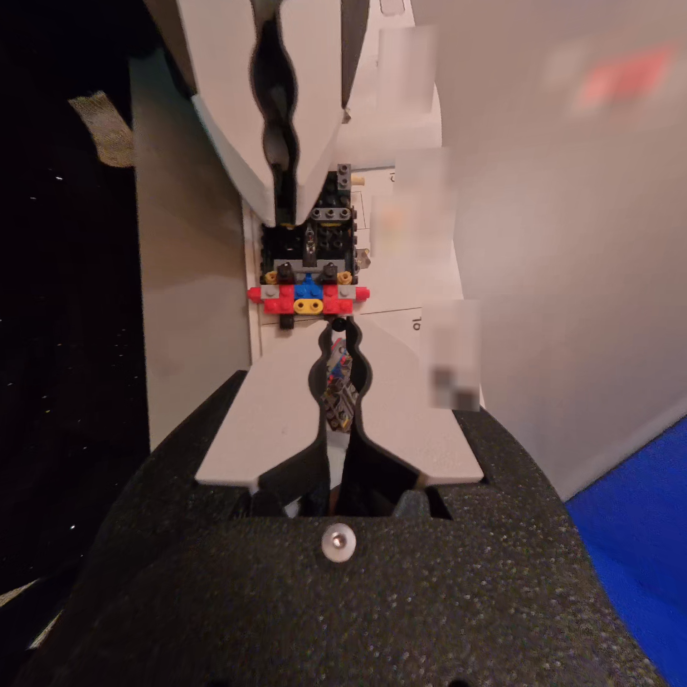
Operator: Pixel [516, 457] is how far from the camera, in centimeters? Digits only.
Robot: 6.8
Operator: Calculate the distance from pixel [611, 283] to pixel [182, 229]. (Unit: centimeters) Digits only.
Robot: 26.7
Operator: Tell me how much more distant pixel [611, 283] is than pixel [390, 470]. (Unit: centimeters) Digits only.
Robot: 11.0
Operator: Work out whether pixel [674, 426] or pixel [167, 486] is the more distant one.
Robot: pixel [674, 426]
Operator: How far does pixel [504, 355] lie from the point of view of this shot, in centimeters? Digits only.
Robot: 16.9
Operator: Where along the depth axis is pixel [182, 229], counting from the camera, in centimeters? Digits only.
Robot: 18.0
